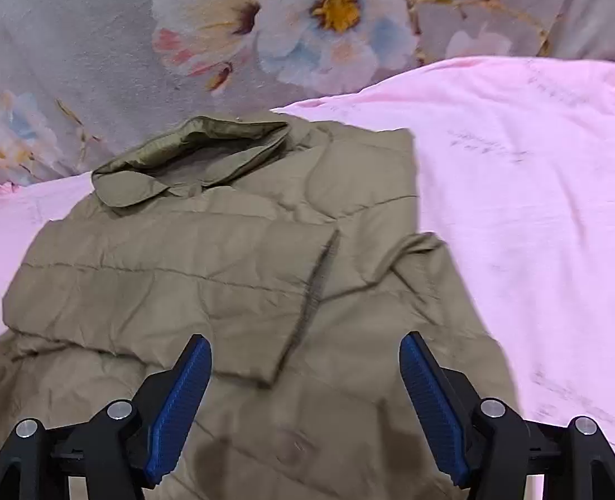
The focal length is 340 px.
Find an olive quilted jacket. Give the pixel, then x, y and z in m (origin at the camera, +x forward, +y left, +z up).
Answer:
[170, 281], at (0.269, 0.112, -0.026)

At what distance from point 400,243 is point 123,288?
0.231 m

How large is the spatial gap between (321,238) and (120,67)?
0.425 meters

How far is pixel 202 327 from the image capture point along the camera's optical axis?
22.8cm

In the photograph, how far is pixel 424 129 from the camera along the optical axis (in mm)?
373

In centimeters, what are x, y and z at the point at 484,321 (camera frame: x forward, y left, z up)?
(20.2, -11.6, -4.6)

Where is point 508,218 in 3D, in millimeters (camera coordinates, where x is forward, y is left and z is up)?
(254, -168, 27)

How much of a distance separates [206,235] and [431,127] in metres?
0.283

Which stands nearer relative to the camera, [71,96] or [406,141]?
[406,141]

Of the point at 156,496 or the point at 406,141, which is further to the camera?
the point at 406,141

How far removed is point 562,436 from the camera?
0.062 metres

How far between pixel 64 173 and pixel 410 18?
26.73 inches

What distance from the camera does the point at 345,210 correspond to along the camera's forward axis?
0.258 meters

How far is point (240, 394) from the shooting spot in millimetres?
174

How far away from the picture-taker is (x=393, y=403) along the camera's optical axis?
5.97 inches

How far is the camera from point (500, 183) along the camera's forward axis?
284mm

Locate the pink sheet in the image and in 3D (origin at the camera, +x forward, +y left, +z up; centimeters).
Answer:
(582,213), at (23.2, -24.2, 3.3)

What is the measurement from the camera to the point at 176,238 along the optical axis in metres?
0.297
